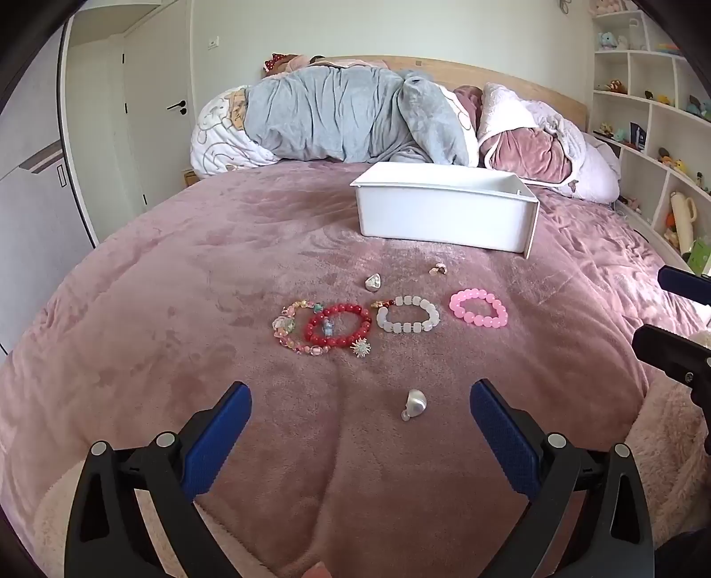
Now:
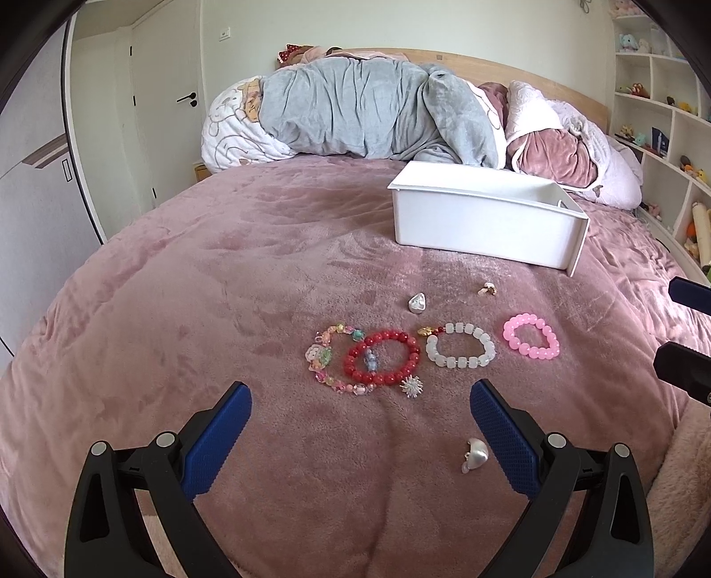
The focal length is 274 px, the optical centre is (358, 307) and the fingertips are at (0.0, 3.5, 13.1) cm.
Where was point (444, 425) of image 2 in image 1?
[388, 379]
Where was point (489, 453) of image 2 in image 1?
[429, 404]
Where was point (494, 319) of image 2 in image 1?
[442, 294]
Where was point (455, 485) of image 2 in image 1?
[396, 432]
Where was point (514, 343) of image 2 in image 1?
[459, 312]
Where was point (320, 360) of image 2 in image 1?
[284, 328]
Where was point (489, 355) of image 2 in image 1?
[433, 321]
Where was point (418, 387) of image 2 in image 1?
[367, 348]
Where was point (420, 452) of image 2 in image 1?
[365, 402]
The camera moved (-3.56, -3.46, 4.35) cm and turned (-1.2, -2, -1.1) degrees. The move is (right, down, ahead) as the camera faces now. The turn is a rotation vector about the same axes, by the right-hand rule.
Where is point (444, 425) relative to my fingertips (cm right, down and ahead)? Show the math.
Same point in image 1: (388, 379)
Lens distortion: too large to triangulate
Depth by eye ≈ 20.0 cm
Right of the camera ≈ 7.0 cm
Down from the camera ≈ 9.6 cm
From the fingertips = (right, down, depth) − fingertips = (7.0, 9.6, 20.0) − (0.0, 3.5, 13.1) = (7.0, 6.1, 6.9) cm
Would closing now pinch that exact spot? no
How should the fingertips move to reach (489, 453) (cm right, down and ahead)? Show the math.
Same point in image 1: (429, 404)
Lens distortion: too large to triangulate
Depth by eye ≈ 17.3 cm
Right of the camera ≈ 10.3 cm
Down from the camera ≈ 11.4 cm
From the fingertips = (right, down, depth) − fingertips = (10.3, 11.4, 17.3) − (0.0, 3.5, 13.1) = (10.3, 7.9, 4.2) cm
Would closing now pinch that exact spot? no
